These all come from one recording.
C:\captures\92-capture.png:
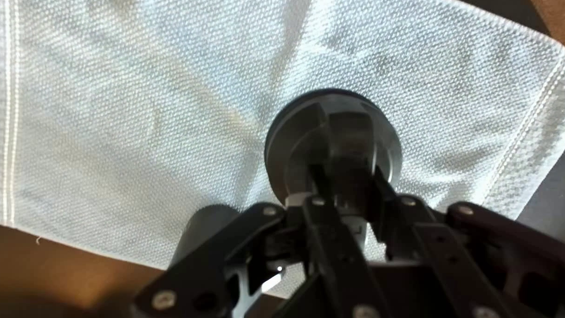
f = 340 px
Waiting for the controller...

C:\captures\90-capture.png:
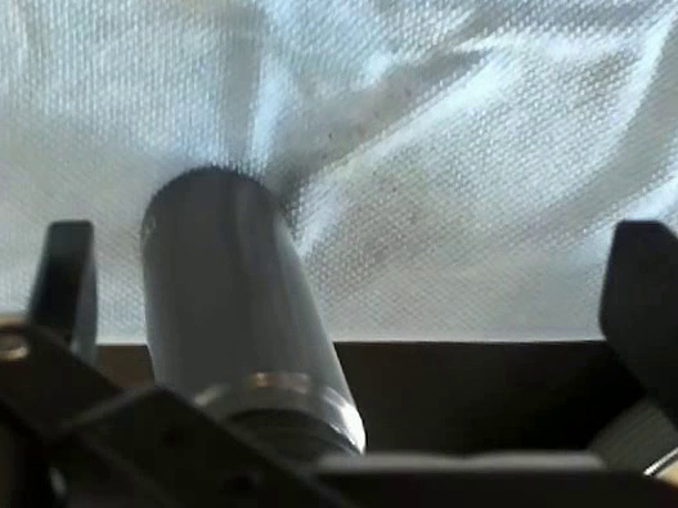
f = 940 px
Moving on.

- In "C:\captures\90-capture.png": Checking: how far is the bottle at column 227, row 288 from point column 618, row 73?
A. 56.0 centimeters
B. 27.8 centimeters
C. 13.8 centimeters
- B.
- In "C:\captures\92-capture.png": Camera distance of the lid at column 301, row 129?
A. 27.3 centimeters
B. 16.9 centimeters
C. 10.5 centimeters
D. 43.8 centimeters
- B.
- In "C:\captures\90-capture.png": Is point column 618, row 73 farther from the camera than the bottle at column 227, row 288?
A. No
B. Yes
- B.
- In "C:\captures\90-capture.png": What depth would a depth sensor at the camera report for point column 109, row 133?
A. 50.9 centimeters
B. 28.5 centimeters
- A.
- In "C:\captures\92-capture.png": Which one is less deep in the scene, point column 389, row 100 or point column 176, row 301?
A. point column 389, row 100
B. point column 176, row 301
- B.
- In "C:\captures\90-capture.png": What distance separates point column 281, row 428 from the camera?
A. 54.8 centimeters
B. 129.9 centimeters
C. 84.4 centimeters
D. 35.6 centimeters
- D.
